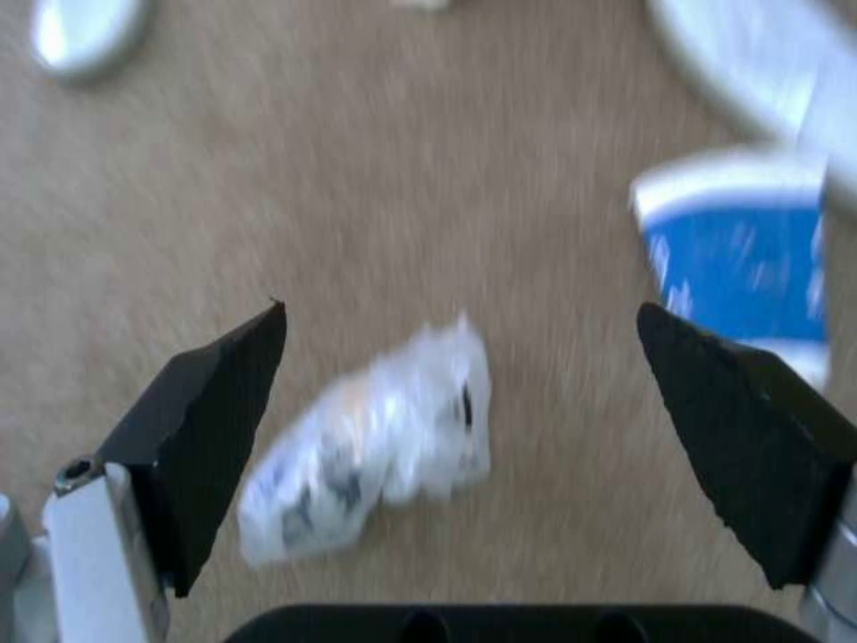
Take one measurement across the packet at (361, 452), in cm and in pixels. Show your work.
Real size: about 15.8 cm
Edges: (237, 520), (491, 383)
Size in the image = sqrt((491 - 237)^2 + (520 - 383)^2) = 289 px
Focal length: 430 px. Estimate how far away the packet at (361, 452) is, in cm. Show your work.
Depth = focal length * real size / size in the image = 430 * 15.8 / 289 = 23.5 cm
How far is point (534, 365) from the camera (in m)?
0.293
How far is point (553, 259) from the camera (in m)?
0.312
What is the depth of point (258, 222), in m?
0.350
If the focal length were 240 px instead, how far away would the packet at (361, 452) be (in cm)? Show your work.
Depth = focal length * real size / size in the image = 240 * 15.8 / 289 = 13.1 cm
